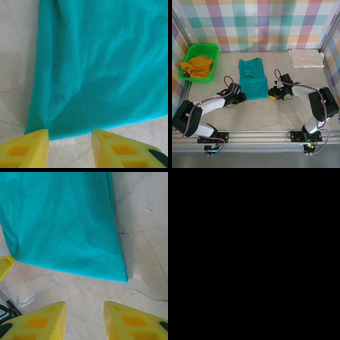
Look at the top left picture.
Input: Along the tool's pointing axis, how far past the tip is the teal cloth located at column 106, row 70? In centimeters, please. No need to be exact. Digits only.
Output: 5
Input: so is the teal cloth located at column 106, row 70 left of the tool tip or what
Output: no
